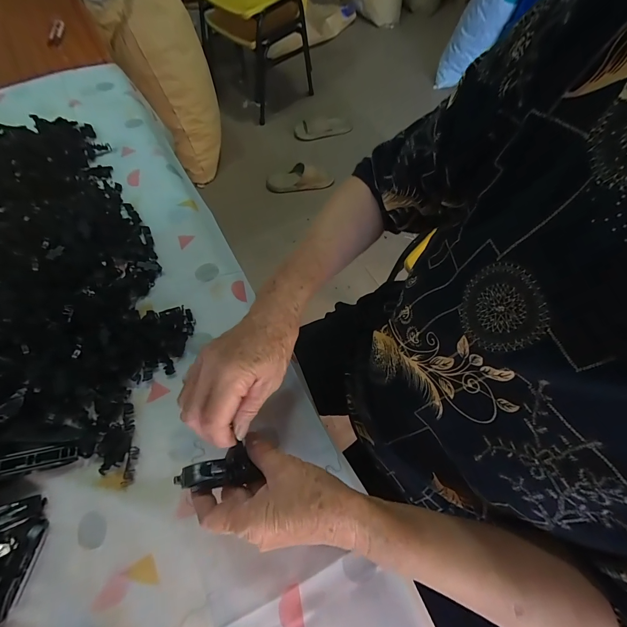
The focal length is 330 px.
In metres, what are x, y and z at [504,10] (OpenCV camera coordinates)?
(0.726, -1.154, 1.239)

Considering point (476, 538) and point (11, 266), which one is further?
point (11, 266)

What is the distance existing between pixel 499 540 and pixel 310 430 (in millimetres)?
188

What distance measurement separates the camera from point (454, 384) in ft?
0.908

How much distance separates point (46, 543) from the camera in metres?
0.311

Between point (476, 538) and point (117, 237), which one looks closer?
point (476, 538)

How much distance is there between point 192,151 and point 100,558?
126.5 centimetres

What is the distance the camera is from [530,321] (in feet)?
0.686

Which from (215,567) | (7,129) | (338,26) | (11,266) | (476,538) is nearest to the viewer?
(476,538)

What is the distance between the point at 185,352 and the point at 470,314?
322mm

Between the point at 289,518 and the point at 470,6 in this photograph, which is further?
the point at 470,6

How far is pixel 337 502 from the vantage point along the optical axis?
0.815ft

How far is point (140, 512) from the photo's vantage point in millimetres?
321

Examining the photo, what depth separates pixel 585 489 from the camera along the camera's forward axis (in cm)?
20.1

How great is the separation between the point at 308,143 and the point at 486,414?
1.446 m

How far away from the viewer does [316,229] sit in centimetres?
35.6

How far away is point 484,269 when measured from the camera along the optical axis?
239 millimetres

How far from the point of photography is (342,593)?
0.973ft

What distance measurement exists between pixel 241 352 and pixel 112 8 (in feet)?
4.000

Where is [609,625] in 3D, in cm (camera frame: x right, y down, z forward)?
(20.0, 21.1, 22.0)

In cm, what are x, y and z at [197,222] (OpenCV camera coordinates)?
(-17.7, -13.9, 49.7)

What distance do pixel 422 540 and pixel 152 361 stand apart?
0.331 metres

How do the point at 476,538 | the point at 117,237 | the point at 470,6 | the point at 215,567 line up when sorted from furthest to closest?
the point at 470,6, the point at 117,237, the point at 215,567, the point at 476,538
